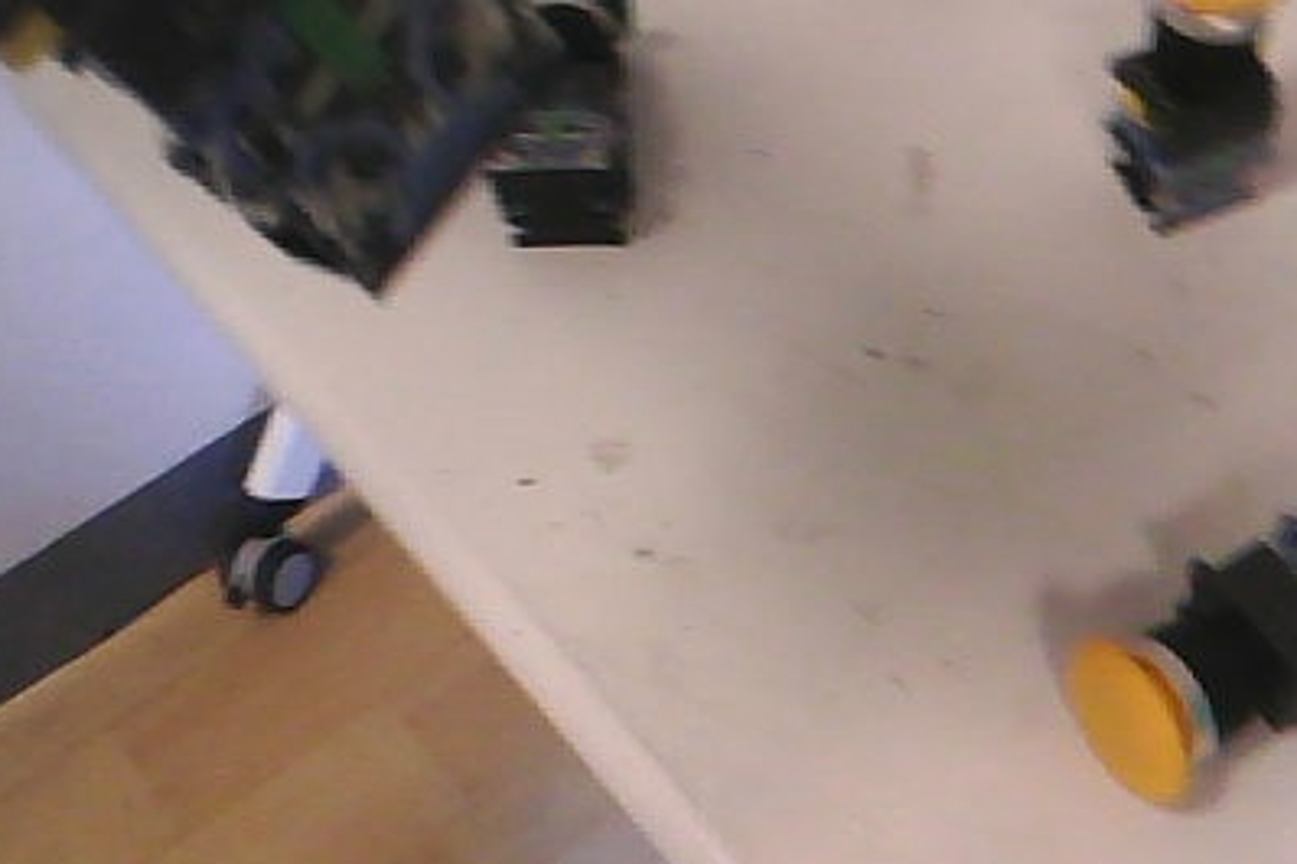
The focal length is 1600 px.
(1) How wide should I open the fingers to get around the yellow button near [1135, 718], in mm? A rough figure will do. Leave out the unit.
Solution: 40
